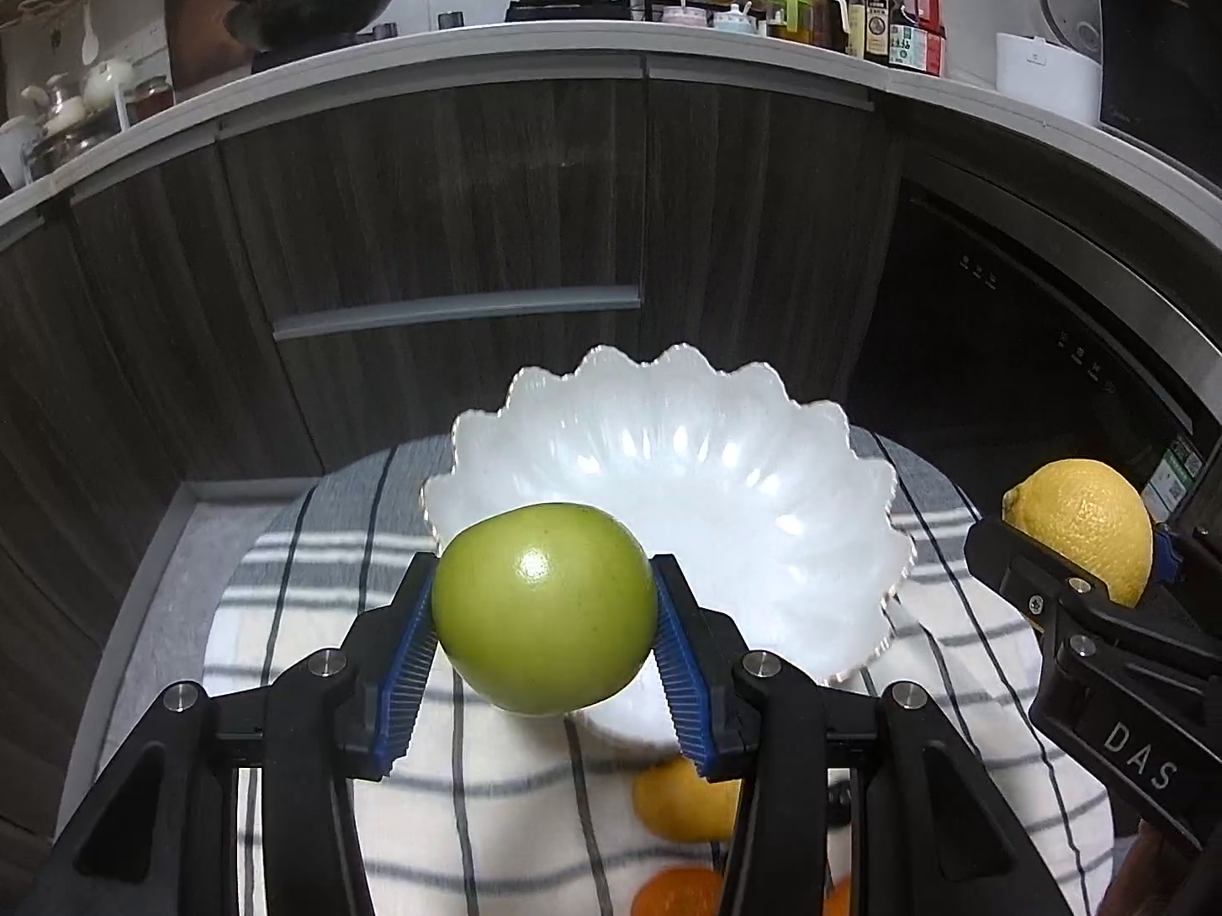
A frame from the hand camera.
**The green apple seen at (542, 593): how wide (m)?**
0.043 m.

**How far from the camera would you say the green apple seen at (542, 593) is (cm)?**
8.7 cm.

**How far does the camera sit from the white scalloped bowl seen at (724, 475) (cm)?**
35.9 cm.

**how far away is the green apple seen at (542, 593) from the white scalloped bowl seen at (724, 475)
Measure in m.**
0.302 m.

